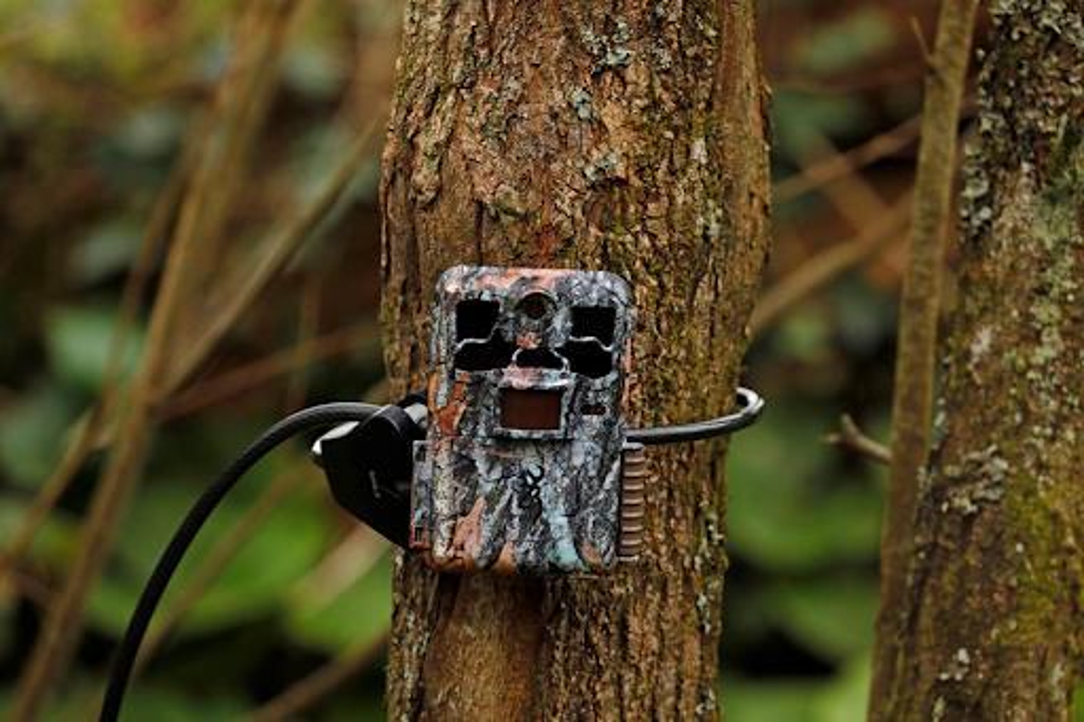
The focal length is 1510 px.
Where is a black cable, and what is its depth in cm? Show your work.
Position in the image: (701, 426)
Edges: (629, 441), (763, 407)
Size in the image = sqrt((763 - 629)**2 + (441 - 407)**2) = 138 px
True size ~ 5.9 cm
Distance from the camera = focal length * true size / size in the image = 1510 * 5.9 / 138 = 64.6 cm
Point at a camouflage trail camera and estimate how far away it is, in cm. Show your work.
Position in the image: (513, 432)
Edges: (377, 530), (631, 331)
Size in the image = sqrt((631 - 377)**2 + (530 - 331)**2) = 323 px
True size ~ 12.8 cm
Distance from the camera = focal length * true size / size in the image = 1510 * 12.8 / 323 = 59.8 cm
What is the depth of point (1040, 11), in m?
0.784
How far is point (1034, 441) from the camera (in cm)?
80.5
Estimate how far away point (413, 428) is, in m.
0.618
